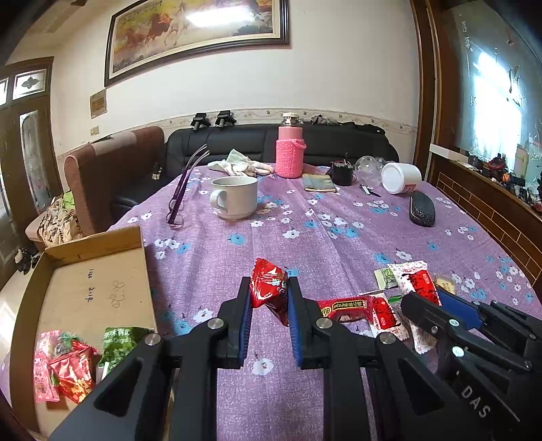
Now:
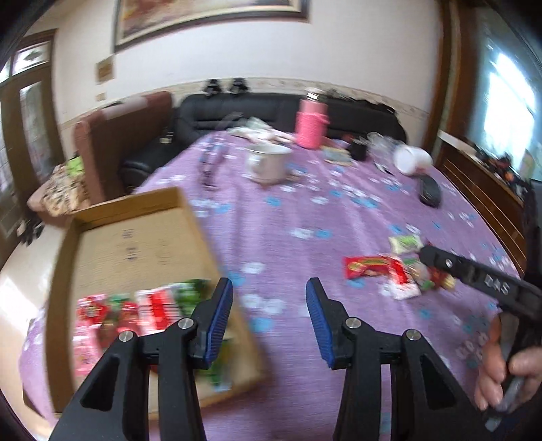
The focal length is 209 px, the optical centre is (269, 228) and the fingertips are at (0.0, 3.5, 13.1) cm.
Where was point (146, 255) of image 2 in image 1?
[101, 296]
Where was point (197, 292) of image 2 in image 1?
[132, 340]
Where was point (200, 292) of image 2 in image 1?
[135, 340]
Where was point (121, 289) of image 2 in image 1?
[74, 329]
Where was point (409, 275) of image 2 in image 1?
[396, 316]
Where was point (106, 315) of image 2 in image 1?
[58, 351]
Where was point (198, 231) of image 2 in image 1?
[148, 274]
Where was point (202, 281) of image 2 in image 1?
[141, 329]
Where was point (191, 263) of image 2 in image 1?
[137, 308]
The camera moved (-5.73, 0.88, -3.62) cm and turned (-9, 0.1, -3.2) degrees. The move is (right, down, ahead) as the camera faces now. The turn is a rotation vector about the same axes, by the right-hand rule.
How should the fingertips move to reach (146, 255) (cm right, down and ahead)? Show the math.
In image 1: (101, 296)
Lens distortion: too large to triangulate
Estimated depth ≈ 23.6 cm
Right of the camera ≈ -16.0 cm
Down from the camera ≈ 3.5 cm
From the fingertips = (right, down, depth) − fingertips = (-16.0, 3.5, 23.6) − (0.0, 3.5, 13.1) = (-16.0, 0.0, 10.5) cm
Is that point where the fingertips would close? no
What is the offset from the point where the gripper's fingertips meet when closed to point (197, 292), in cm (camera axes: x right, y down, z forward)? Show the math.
In image 1: (132, 340)
Lens distortion: too large to triangulate
Estimated depth ≈ 18.1 cm
Right of the camera ≈ -6.8 cm
Down from the camera ≈ 6.1 cm
From the fingertips = (right, down, depth) − fingertips = (-6.8, 6.1, 18.1) − (0.0, 3.5, 13.1) = (-6.8, 2.6, 5.0) cm
Is that point where the fingertips would close? no
